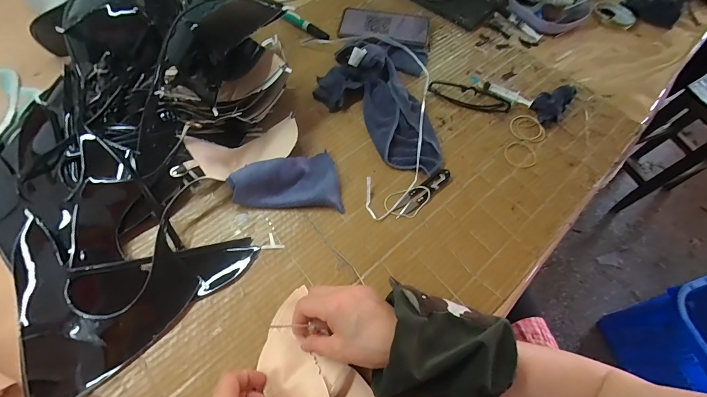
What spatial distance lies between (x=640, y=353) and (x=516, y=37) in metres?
1.08

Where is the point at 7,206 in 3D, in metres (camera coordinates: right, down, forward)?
(-0.417, 0.009, 0.400)

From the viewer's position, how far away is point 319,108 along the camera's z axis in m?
0.53

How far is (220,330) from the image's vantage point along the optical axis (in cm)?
37.7

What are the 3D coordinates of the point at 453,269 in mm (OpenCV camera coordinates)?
(128, 91, 423)

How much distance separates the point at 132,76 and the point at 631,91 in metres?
0.83

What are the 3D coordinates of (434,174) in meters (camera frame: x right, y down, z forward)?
(0.118, -0.035, 0.482)

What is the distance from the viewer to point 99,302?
36.9 centimetres

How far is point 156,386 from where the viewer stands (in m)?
0.35

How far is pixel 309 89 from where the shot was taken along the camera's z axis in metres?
0.54

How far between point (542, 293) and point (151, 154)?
1375mm

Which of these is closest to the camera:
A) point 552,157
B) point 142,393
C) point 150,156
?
point 142,393

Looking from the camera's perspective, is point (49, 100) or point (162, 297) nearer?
point (162, 297)

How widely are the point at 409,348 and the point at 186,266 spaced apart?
27.6 centimetres

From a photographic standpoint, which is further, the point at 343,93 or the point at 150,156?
the point at 343,93

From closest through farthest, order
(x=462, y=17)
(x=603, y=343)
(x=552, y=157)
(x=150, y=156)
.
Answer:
(x=150, y=156)
(x=552, y=157)
(x=462, y=17)
(x=603, y=343)

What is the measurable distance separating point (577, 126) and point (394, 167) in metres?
0.34

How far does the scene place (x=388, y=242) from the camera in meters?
0.43

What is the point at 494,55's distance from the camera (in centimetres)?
61.5

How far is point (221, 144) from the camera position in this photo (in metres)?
0.47

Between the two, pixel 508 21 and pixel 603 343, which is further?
pixel 603 343

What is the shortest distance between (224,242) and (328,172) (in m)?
0.17

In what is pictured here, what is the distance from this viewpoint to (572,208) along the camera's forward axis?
476 millimetres
